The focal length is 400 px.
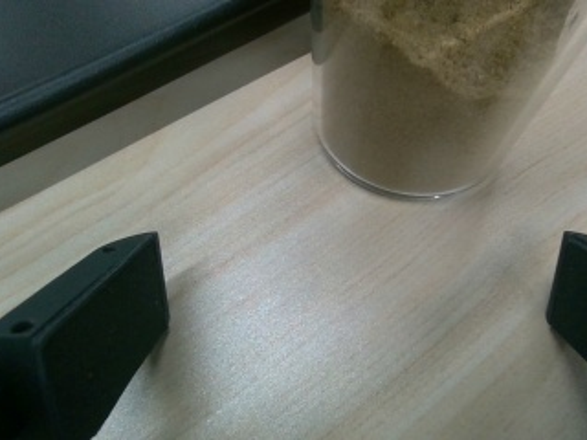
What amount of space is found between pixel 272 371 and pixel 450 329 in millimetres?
42

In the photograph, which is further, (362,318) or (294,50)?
(294,50)

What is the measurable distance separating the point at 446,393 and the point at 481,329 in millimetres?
17

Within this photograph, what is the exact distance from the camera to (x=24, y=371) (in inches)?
2.12

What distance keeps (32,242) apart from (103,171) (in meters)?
0.026

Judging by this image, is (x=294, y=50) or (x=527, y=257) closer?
(x=527, y=257)

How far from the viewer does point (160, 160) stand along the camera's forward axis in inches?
4.71

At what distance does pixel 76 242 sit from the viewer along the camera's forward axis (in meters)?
0.108

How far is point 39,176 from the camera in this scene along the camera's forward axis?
11.8cm

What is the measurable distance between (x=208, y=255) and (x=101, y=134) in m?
0.054

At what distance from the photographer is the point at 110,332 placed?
2.69 inches

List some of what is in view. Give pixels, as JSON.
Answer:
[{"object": "jar", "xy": [424, 101]}]

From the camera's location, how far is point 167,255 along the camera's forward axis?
0.106 meters

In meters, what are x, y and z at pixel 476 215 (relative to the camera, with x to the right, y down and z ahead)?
(0.049, -0.001, 0.105)

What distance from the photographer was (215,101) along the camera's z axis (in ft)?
0.425

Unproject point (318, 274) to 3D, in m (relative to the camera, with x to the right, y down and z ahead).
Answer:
(0.006, 0.014, 0.100)

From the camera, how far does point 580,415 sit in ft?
0.269

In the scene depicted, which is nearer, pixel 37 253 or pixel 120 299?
pixel 120 299
